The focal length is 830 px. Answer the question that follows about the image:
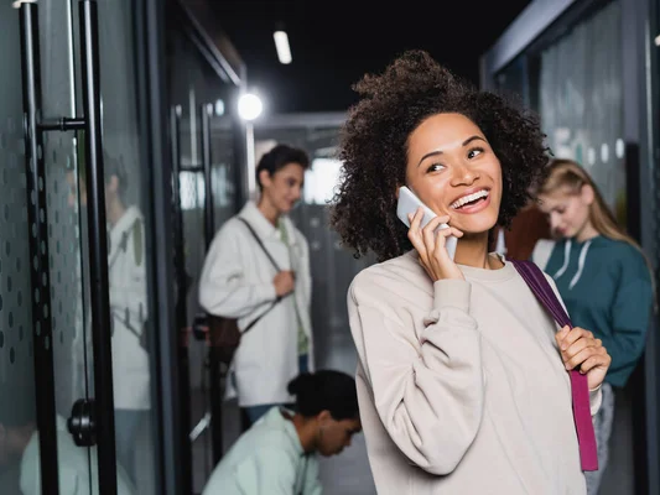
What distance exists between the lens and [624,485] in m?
3.74

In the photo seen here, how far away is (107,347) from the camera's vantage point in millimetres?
1783

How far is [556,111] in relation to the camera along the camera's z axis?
5.07 m

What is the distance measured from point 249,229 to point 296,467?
58.7 inches

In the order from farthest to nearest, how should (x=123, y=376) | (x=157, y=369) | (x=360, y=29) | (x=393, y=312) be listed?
(x=360, y=29) → (x=157, y=369) → (x=123, y=376) → (x=393, y=312)

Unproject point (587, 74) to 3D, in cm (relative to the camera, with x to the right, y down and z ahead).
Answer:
(138, -92, 443)

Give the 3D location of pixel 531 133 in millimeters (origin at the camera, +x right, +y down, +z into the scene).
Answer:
(456, -259, 1872)

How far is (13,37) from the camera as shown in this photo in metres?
1.81

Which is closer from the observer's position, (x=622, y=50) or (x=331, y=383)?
(x=331, y=383)

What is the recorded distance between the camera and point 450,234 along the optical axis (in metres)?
1.50

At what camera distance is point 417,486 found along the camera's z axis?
1.44 meters

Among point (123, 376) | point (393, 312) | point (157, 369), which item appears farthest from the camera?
point (157, 369)

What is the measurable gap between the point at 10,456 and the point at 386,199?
956 millimetres

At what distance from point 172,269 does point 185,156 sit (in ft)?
3.55

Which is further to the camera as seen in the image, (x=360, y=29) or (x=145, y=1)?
(x=360, y=29)

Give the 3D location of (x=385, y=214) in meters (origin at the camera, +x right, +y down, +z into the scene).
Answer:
(0.12, -0.07, 1.72)

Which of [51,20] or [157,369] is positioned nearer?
[51,20]

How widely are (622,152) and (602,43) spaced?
2.22ft

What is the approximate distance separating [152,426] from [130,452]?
0.43 metres

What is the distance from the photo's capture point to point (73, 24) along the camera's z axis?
2294mm

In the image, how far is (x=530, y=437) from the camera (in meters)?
1.43

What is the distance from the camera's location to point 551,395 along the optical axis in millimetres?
1482

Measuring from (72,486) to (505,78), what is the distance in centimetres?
498
